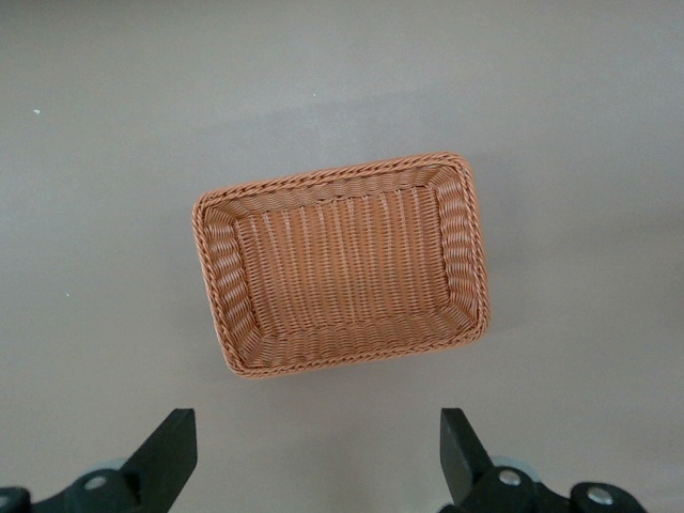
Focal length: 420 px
<question>Should the TCP slide left or right to align with the brown basket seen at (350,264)?</question>
<answer>Confirmed: right.</answer>
<question>The brown basket: does the gripper go up or down in its camera picture to point straight at it?</question>
<answer>Looks like up.</answer>
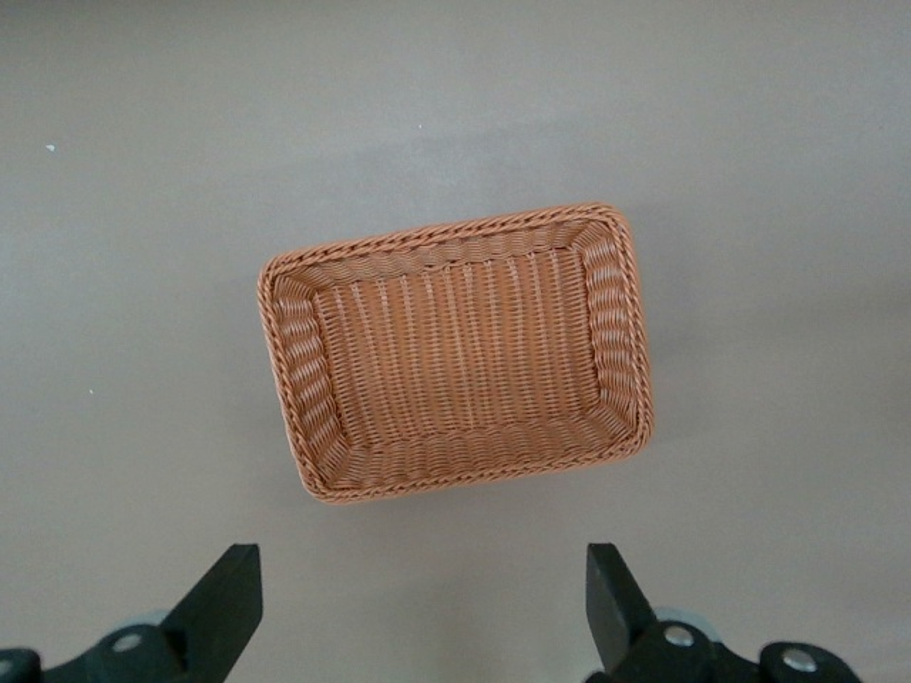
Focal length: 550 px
<question>Should the TCP slide left or right to align with the brown basket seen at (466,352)?</question>
<answer>Confirmed: right.</answer>
<question>The brown basket: does the gripper go up or down in its camera picture to point straight at it?</question>
<answer>Looks like up.</answer>
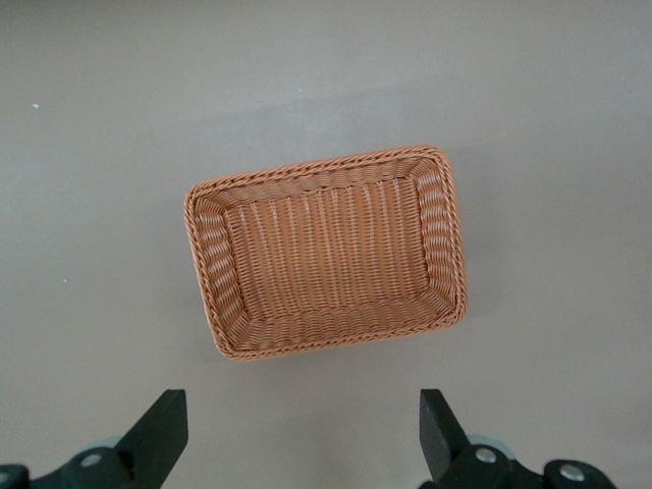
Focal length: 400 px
<question>Should the TCP slide left or right to align with the brown basket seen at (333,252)?</question>
<answer>Confirmed: right.</answer>
<question>The brown basket: does the gripper go up or down in its camera picture to point straight at it?</question>
<answer>Looks like up.</answer>
